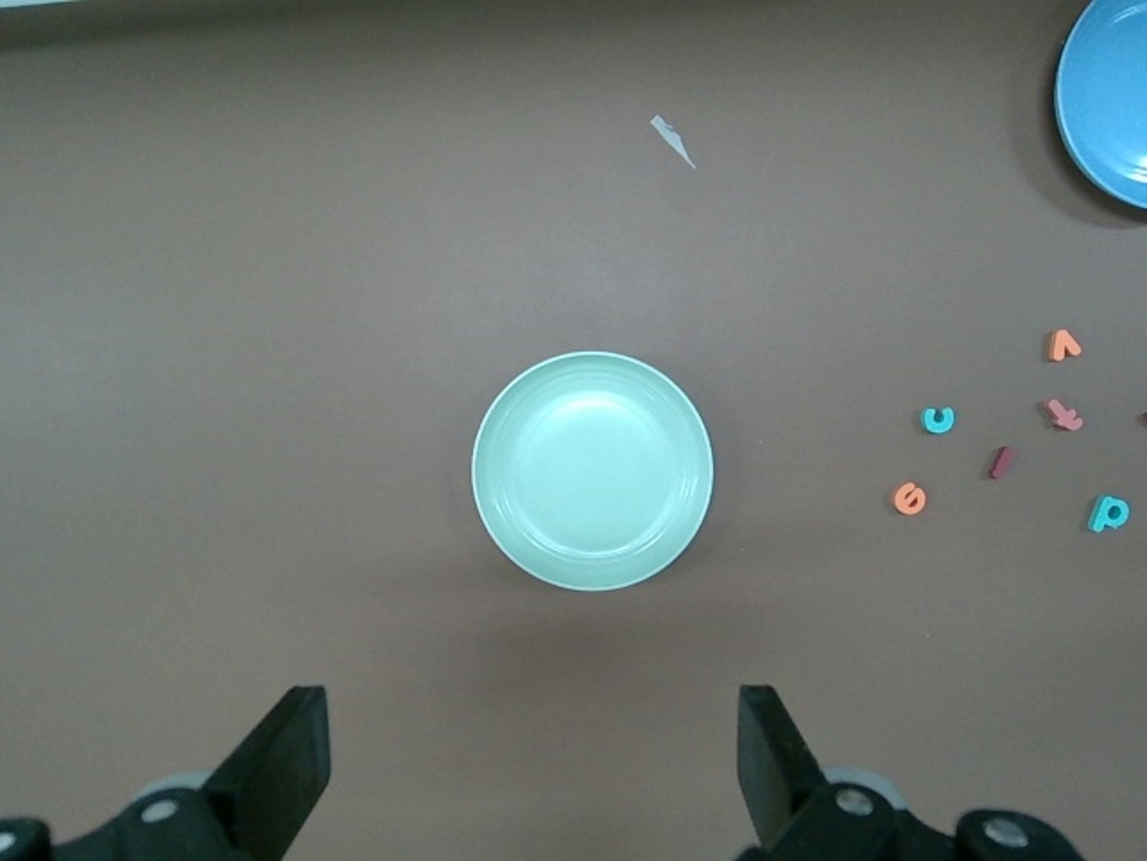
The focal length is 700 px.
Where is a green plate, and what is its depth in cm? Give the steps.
Pixel: (592, 472)
Edges: (472, 471), (714, 471)
Apparent size = 714 - 472 = 242 px
Real size ≈ 19.8 cm
Depth = focal length · real size / apparent size = 700 · 19.8 / 242 = 57.3 cm
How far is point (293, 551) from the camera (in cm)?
60.2
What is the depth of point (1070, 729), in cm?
59.7
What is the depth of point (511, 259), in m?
0.584
